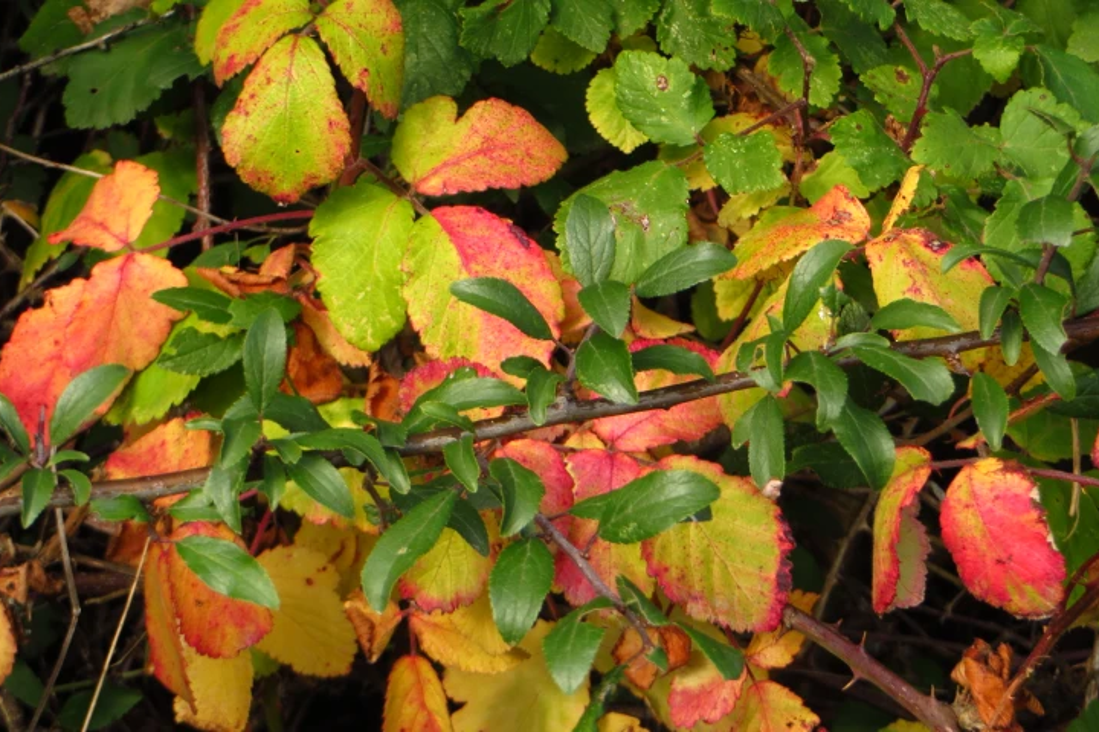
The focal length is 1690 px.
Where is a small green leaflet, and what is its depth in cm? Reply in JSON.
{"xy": [647, 505], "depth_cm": 33.3}
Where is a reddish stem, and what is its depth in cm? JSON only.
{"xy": [231, 227], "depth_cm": 43.0}
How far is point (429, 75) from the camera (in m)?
0.42
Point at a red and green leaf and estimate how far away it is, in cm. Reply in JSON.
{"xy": [1003, 539], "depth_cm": 35.6}
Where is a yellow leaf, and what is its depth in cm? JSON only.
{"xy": [307, 613], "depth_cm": 41.8}
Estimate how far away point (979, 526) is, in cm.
35.9
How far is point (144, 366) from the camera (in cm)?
42.0
